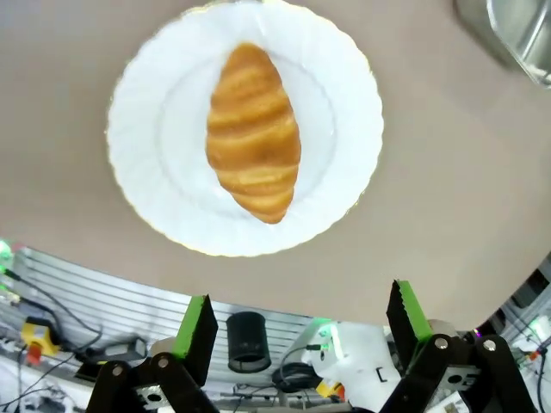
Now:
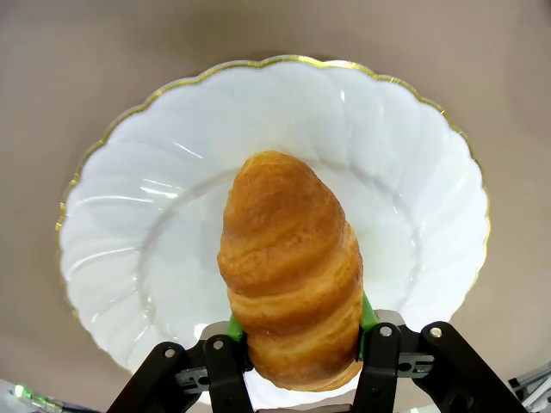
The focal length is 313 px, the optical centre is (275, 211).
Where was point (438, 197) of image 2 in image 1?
[348, 90]
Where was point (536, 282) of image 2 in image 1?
[445, 209]
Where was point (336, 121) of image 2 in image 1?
[292, 32]
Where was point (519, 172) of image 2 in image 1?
[416, 98]
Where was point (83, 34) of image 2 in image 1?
out of view
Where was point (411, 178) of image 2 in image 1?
[331, 73]
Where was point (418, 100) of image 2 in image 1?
[337, 30]
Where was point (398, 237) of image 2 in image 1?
[322, 112]
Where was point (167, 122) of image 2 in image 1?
[209, 16]
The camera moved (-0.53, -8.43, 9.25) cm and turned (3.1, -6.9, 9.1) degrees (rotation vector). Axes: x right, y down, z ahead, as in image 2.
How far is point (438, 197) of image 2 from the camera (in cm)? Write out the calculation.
Same point in image 1: (348, 90)
Lens distortion: too large to triangulate
Depth by eye ≈ 12.8 cm
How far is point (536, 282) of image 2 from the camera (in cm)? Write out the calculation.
Same point in image 1: (445, 209)
Lens distortion: too large to triangulate
Depth by eye ≈ 20.6 cm
